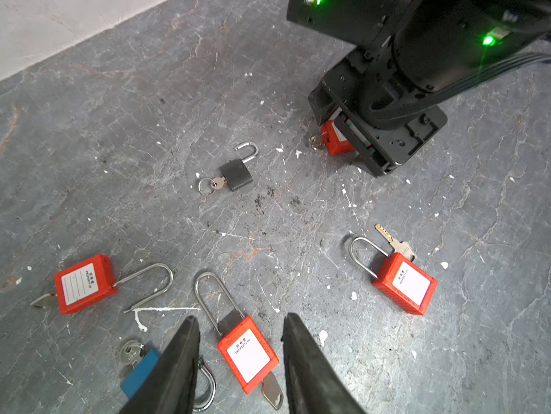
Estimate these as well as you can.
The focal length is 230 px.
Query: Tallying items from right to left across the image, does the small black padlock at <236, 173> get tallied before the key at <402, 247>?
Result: no
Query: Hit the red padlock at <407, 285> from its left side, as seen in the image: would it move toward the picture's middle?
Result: no
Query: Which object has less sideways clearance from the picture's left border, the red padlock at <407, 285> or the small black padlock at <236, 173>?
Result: the small black padlock
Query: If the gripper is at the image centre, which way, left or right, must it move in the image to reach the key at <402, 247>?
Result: right
